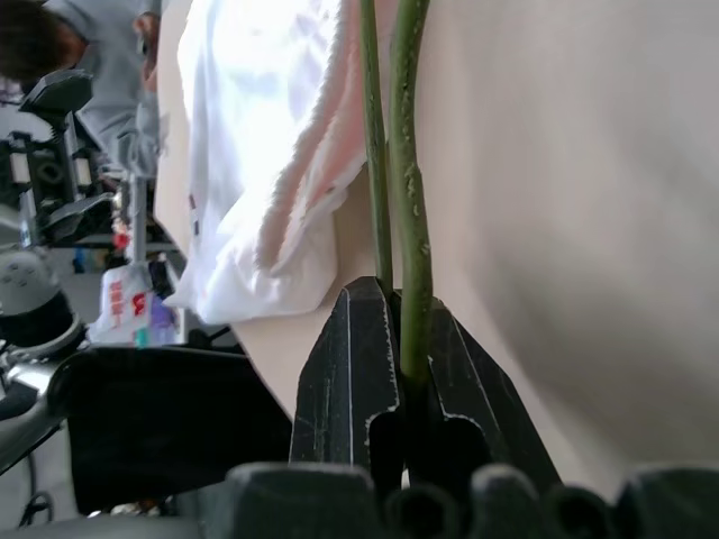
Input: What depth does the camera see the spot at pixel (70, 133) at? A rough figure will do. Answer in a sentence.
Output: The distance from the camera to the spot at pixel (70, 133) is 30 cm.
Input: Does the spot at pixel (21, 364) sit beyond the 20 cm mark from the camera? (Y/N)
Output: Y.
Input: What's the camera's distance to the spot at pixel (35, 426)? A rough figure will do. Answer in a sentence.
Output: The spot at pixel (35, 426) is at a depth of 38 cm.
